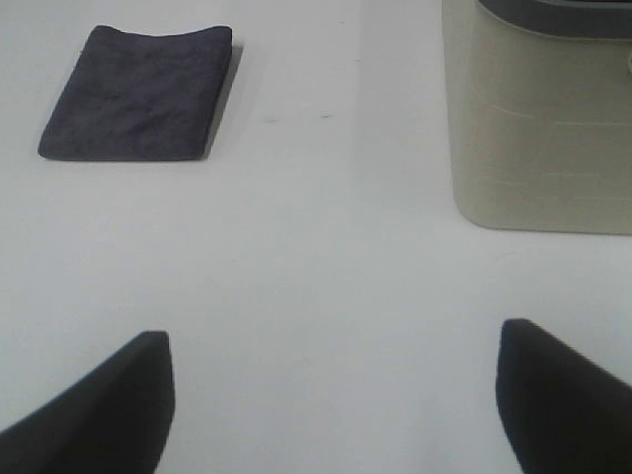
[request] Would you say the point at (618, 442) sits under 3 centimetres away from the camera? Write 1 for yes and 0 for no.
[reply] 0
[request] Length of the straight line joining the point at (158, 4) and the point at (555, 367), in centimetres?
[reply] The distance from the point at (158, 4) to the point at (555, 367) is 66.5 centimetres.
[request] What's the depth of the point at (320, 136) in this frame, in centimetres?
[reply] The point at (320, 136) is at a depth of 51.4 centimetres.
